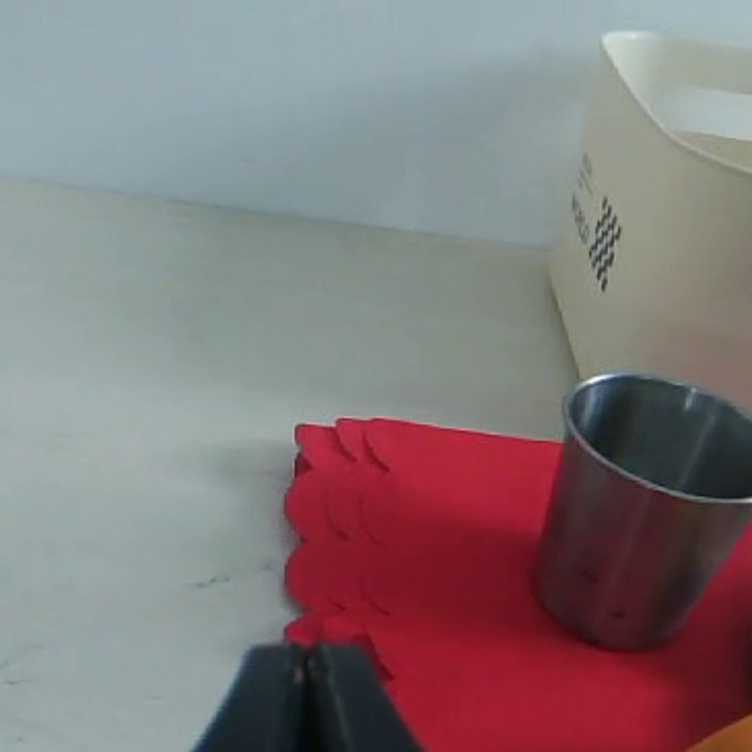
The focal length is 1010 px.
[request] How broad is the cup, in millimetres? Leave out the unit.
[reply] 65
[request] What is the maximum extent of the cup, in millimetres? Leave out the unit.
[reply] 97
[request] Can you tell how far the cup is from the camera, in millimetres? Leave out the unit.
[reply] 317
